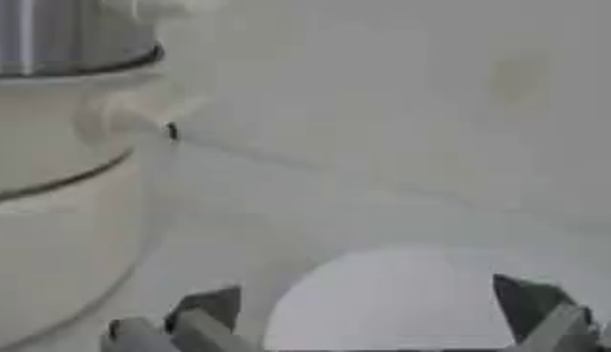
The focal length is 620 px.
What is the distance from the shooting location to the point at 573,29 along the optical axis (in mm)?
593

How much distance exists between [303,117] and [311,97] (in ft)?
0.075

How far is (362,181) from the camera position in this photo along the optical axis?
0.672m

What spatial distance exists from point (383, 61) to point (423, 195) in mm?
148

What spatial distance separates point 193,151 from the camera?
0.694 m

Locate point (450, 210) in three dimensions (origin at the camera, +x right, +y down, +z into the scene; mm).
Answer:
(149, 35, 635)

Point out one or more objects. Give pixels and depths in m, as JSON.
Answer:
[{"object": "plate", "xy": [394, 303], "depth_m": 0.414}]

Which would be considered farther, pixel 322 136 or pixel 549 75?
pixel 322 136

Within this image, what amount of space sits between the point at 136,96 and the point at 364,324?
19.2 centimetres

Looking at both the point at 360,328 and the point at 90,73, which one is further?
the point at 360,328

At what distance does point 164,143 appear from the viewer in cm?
70.8

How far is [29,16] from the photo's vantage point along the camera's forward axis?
27.8 cm

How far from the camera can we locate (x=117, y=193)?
36.6 centimetres

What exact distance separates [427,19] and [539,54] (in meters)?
0.118

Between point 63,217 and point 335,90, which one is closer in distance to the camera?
point 63,217

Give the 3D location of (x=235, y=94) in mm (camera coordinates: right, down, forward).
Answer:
(-77, -91, 690)

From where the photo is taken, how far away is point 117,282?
402 mm

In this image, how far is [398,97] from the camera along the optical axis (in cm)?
65.1
